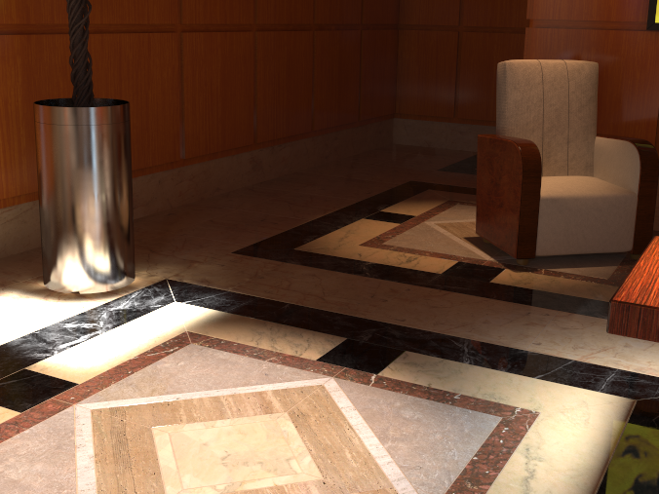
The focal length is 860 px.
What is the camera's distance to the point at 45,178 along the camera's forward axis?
3581 mm

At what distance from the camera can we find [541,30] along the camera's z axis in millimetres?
4969

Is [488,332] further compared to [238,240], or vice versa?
[238,240]

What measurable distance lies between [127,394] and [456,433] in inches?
40.5

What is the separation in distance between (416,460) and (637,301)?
2.44ft

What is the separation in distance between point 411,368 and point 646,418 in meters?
0.77

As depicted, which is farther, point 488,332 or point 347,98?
point 347,98

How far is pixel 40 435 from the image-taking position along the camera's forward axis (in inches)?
97.2

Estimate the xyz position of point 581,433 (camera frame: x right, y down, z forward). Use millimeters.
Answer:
(738, 544, 2539)

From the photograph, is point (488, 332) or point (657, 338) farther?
point (488, 332)

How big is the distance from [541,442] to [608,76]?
2.99 meters

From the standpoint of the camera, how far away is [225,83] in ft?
18.0

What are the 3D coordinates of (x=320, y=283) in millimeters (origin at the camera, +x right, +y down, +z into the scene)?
(-41, 161, 3875)

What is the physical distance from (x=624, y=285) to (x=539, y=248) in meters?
2.04

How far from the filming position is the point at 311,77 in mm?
6440

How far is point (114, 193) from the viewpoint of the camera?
3.63 metres

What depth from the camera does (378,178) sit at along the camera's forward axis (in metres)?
6.32

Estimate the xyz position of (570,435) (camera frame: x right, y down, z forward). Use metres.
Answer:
(0.70, 0.55, 2.53)

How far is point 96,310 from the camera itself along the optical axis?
3473mm

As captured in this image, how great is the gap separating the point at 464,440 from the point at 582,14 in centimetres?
320

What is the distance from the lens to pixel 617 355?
10.2 ft

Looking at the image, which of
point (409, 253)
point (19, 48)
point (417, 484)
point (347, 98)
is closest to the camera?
point (417, 484)

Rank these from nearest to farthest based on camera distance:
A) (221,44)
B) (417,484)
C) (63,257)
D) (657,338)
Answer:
(657,338), (417,484), (63,257), (221,44)
